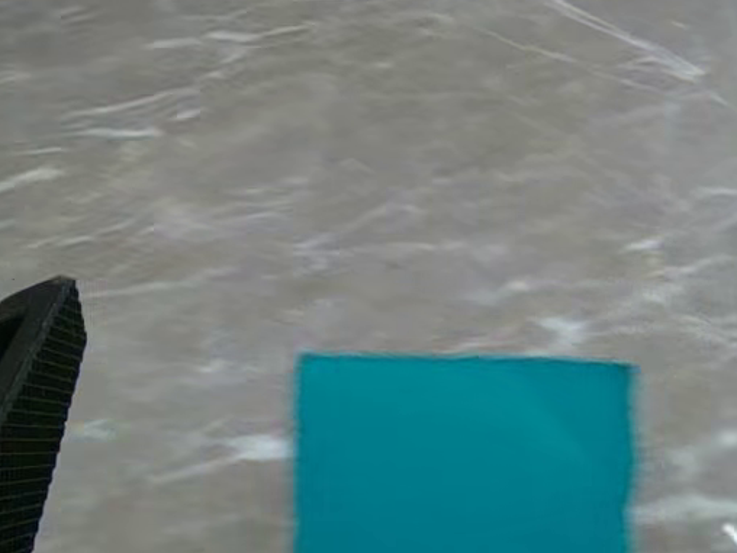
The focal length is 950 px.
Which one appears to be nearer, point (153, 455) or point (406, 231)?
point (153, 455)

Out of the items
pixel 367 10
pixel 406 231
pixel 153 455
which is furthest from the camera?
pixel 367 10

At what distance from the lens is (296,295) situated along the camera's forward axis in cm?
23.5

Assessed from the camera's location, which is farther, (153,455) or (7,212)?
(7,212)

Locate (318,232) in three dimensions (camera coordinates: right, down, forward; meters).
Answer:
(-0.013, -0.012, 0.255)

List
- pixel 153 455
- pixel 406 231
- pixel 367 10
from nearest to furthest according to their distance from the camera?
pixel 153 455
pixel 406 231
pixel 367 10

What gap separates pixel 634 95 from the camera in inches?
11.58

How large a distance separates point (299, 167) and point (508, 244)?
0.07 m

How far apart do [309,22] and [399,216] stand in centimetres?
14.0

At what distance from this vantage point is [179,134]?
0.31 meters

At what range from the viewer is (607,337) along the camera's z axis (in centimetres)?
21.0

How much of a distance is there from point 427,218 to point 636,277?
2.30 inches

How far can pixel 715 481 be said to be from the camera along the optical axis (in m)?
0.18

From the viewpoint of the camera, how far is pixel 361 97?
1.027 ft

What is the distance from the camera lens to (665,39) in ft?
1.05

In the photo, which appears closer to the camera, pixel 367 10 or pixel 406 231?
pixel 406 231

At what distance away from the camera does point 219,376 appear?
0.21 m

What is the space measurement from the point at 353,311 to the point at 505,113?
9.9cm

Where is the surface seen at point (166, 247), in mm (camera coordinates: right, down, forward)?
(-55, -8, 258)

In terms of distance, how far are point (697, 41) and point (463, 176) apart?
106mm

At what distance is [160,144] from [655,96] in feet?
0.51

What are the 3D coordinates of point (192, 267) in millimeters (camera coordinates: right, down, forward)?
(-46, -2, 249)

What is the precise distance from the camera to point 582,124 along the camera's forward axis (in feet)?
0.93
